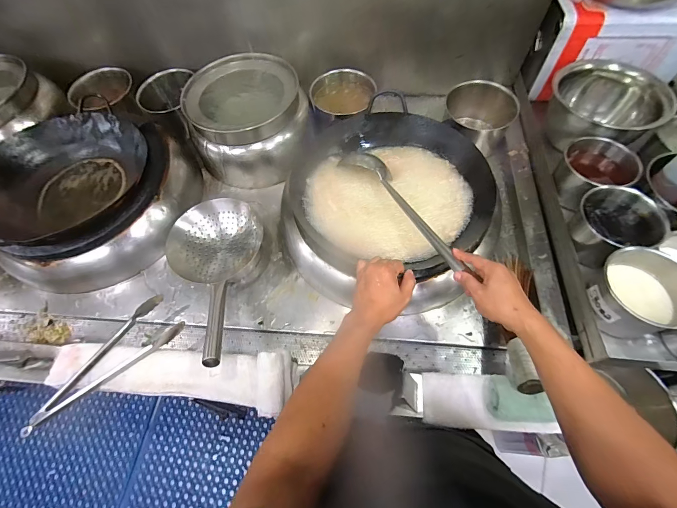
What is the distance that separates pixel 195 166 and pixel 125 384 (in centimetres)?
65.3

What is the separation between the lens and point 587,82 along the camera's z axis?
857 millimetres

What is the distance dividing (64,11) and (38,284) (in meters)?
0.948

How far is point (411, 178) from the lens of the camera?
0.797 m

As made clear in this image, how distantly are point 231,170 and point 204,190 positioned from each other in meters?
0.119

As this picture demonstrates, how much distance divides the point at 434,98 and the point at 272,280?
2.725 ft

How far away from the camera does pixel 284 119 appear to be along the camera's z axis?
897mm

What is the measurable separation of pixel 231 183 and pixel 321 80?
417mm

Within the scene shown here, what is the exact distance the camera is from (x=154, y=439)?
141.3 cm

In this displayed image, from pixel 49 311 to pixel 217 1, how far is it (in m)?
1.001

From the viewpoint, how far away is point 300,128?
97.8cm

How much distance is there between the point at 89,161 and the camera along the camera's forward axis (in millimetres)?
945

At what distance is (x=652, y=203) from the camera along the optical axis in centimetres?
67.1

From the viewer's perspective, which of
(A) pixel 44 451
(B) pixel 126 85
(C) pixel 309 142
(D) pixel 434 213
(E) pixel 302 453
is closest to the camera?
(E) pixel 302 453

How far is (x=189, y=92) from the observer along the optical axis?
0.928 m

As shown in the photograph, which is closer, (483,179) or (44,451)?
(483,179)

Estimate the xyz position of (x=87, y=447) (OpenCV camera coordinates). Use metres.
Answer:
(-1.091, 0.841, 1.424)

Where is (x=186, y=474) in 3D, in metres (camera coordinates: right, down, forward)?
(-0.623, 0.901, 1.337)

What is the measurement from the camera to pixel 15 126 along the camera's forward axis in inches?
41.05

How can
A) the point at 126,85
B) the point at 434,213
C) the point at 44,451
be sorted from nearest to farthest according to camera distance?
1. the point at 434,213
2. the point at 126,85
3. the point at 44,451

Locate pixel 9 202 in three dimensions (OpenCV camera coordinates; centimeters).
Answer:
(-85.2, -13.4, 84.7)

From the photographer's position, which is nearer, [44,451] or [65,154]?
[65,154]
